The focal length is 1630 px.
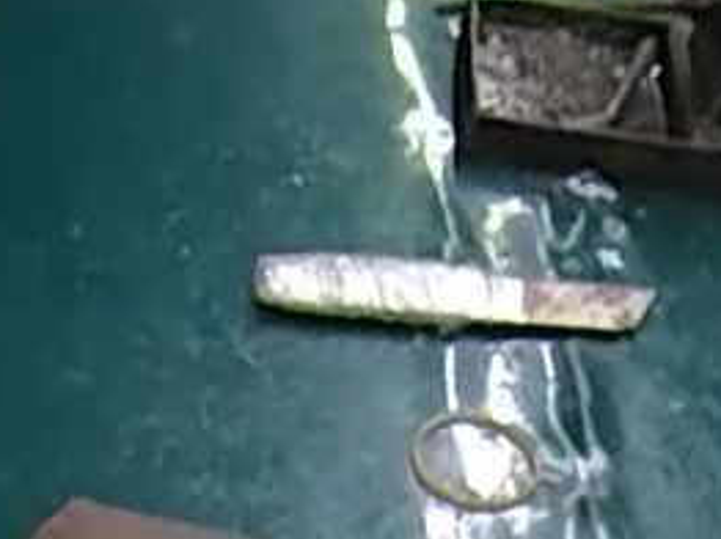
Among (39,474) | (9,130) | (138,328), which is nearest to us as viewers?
(39,474)

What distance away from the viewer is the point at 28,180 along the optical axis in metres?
0.43

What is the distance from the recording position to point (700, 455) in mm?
410

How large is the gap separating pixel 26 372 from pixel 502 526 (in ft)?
0.39

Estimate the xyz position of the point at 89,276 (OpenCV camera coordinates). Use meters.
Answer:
(-0.069, 0.002, 0.415)

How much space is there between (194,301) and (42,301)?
3.9 cm

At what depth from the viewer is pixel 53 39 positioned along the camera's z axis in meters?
0.48

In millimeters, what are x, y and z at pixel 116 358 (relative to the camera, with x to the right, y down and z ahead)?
(-60, 22, 401)

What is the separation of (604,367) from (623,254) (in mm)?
46

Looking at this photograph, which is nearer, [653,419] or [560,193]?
[653,419]

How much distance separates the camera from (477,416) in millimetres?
405

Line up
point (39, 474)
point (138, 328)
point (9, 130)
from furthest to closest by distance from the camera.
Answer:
point (9, 130), point (138, 328), point (39, 474)

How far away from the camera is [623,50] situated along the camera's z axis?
517 millimetres

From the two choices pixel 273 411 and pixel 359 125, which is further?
pixel 359 125

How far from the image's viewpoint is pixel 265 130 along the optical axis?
47.2cm

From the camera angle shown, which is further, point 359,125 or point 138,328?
point 359,125

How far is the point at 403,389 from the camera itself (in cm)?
41.0

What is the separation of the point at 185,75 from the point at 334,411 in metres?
0.13

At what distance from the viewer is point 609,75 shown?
50.8cm

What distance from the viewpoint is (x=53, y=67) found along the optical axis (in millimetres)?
467

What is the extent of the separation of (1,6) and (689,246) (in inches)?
8.45

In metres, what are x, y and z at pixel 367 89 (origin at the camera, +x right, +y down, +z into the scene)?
(0.002, -0.055, 0.497)

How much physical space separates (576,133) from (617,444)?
0.11m
